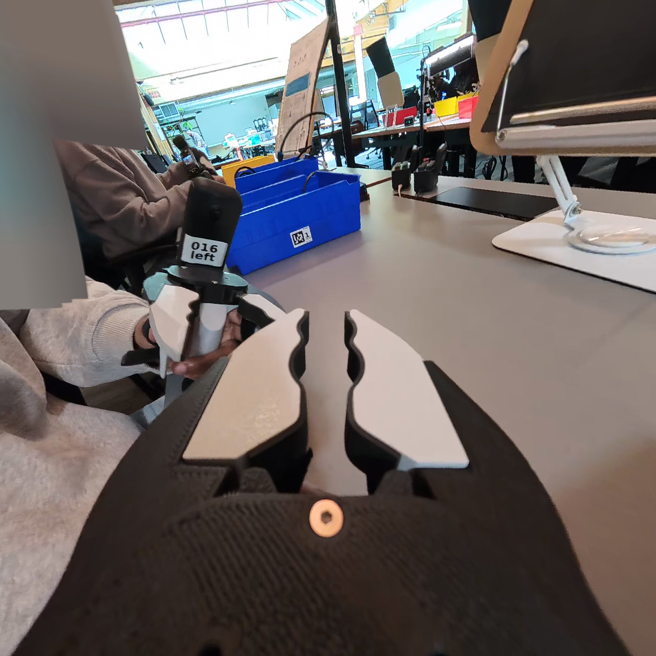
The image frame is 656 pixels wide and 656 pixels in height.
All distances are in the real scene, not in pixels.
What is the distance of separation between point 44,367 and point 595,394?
1.774ft

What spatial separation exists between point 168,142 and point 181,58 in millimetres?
1459

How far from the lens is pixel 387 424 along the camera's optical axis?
0.073 m

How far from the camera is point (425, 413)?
76mm

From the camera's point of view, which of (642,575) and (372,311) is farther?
(372,311)

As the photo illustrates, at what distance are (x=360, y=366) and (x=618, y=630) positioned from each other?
0.167 m

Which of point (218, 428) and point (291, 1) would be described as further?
point (291, 1)

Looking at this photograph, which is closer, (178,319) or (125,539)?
(125,539)

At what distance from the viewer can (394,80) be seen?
2.246 m

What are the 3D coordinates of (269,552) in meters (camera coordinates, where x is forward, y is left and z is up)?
(0.046, 0.010, -0.037)

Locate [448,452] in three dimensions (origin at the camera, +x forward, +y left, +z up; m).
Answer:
(0.067, -0.029, -0.030)

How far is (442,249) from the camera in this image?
0.433 m

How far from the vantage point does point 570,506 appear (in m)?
0.156

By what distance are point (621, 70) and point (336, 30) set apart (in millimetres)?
1585

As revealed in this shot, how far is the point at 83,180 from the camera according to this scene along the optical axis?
0.814 meters

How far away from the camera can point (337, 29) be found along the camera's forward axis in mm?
1283

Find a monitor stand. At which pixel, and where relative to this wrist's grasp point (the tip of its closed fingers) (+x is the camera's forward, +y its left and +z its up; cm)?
(585,241), offset (20.1, -32.5, 10.2)

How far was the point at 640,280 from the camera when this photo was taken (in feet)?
0.922
